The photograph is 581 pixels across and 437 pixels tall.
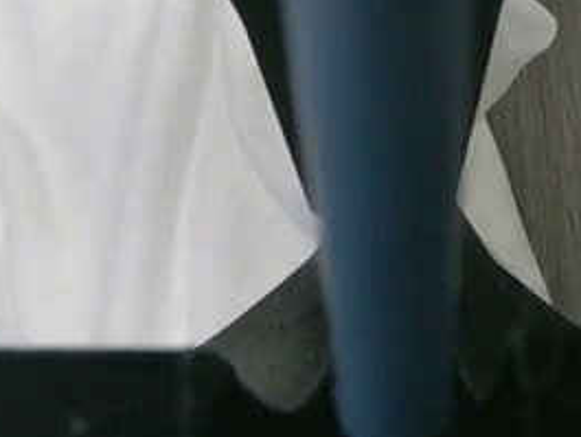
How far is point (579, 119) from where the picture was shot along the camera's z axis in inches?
9.70

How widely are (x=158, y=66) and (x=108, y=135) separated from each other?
28 mm

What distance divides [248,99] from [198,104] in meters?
0.02

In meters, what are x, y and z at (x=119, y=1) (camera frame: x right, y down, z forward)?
(-0.056, -0.072, 0.291)

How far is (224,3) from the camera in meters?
0.28

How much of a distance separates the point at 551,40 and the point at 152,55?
0.420ft

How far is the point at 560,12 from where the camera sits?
9.73 inches

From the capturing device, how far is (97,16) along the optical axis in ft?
0.97

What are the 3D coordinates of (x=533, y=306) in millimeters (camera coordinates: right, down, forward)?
(27, 10, 94)

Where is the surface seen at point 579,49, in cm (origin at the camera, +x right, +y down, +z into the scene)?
(8.6, -5.0, 24.5)

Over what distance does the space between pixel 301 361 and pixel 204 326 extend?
0.19m

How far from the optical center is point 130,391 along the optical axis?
1.40 inches

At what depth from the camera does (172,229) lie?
0.28 metres

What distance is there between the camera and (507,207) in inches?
9.90

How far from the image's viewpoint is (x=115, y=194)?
28.8 centimetres

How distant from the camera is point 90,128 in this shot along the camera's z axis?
0.969ft
